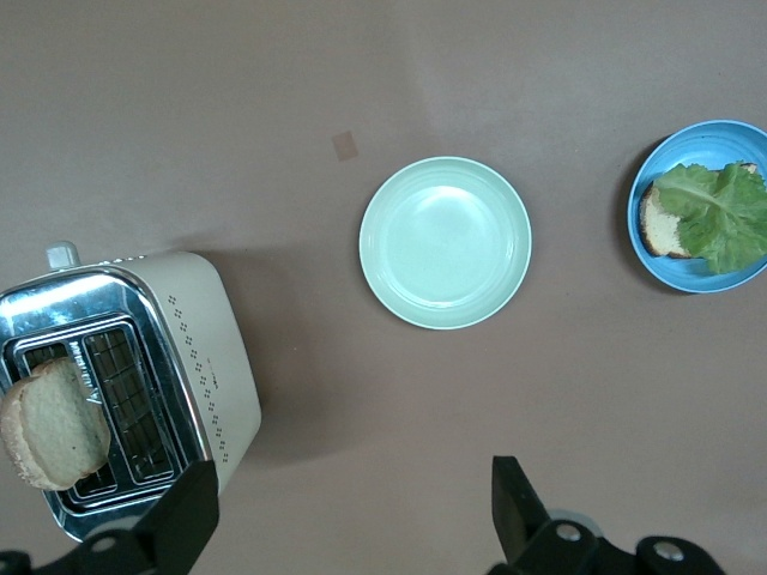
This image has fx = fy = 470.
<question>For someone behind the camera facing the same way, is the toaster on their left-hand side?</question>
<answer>yes</answer>
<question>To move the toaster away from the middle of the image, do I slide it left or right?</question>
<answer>left</answer>
